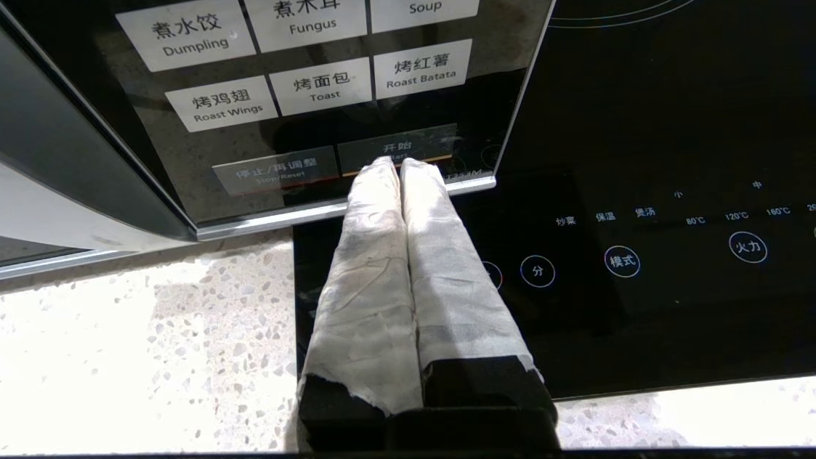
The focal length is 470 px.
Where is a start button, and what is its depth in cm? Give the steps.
Location: (397, 148)
Opposite edges: (339, 159), (455, 140)
Size in the image = sqrt((455 - 339)**2 + (159 - 140)**2) = 118 px
Physical size ~ 3.4 cm
Distance = focal length * physical size / size in the image = 470 * 3.4 / 118 = 13.5 cm
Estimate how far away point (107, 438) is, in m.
0.17
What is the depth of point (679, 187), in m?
0.18
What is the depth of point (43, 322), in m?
0.19
